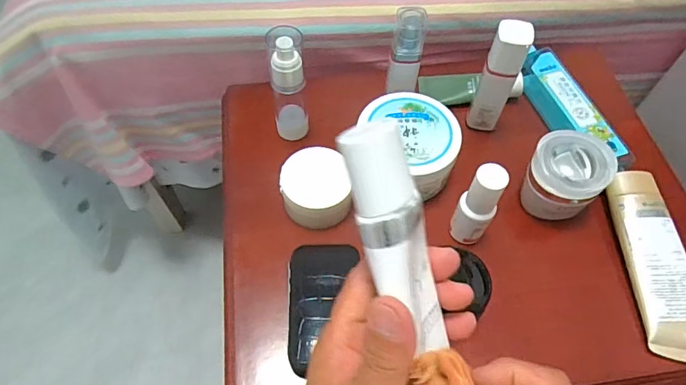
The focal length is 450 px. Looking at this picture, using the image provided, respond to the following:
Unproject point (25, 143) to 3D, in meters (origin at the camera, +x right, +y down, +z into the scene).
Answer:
(-0.438, -0.068, 0.625)

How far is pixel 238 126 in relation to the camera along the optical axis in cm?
47.3

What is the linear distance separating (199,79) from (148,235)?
1.578 ft

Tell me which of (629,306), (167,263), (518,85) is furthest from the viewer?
(167,263)

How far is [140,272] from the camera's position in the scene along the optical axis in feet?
3.009

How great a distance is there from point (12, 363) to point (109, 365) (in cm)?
19.1

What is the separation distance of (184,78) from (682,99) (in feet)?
2.310

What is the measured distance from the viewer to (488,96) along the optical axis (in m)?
0.455

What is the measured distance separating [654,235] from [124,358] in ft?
2.746

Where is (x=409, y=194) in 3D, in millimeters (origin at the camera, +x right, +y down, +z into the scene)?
(33, 1, 222)

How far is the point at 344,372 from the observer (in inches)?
8.87

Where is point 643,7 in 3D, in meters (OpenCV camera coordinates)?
(0.385, -0.238, 0.581)

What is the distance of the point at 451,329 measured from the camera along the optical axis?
0.909ft

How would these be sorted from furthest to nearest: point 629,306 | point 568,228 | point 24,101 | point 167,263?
1. point 167,263
2. point 24,101
3. point 568,228
4. point 629,306

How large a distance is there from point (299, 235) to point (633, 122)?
378 mm

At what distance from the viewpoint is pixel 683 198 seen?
43.3 centimetres

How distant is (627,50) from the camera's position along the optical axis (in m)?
0.668

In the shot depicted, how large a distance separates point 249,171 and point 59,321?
0.676 meters

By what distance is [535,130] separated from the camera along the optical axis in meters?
0.490

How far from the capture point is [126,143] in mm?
619

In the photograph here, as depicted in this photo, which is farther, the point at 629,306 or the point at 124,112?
the point at 124,112

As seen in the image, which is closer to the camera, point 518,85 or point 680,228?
point 680,228

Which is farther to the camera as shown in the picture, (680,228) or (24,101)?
(24,101)
